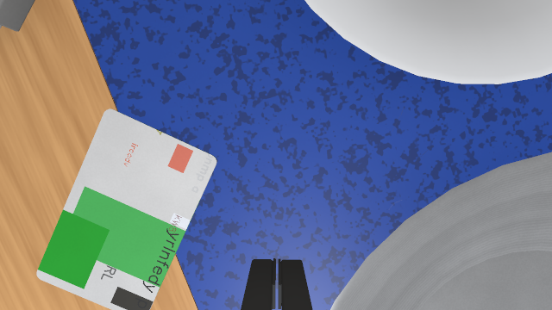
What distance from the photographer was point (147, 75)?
0.334 feet

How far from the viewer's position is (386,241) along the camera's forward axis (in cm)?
8.4

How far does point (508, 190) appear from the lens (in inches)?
3.45

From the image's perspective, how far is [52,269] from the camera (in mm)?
105

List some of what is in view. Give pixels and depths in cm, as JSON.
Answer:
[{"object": "card", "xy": [126, 214], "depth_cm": 10.4}]

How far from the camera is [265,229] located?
4.22 inches

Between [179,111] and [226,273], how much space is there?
78 millimetres

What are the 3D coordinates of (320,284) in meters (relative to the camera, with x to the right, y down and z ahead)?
(0.021, 0.062, 0.109)

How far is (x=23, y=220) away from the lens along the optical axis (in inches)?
4.12

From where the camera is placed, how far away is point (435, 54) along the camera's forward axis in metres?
0.088

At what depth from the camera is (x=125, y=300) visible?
0.107 m

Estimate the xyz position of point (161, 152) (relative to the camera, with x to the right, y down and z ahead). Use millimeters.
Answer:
(-51, -1, 103)
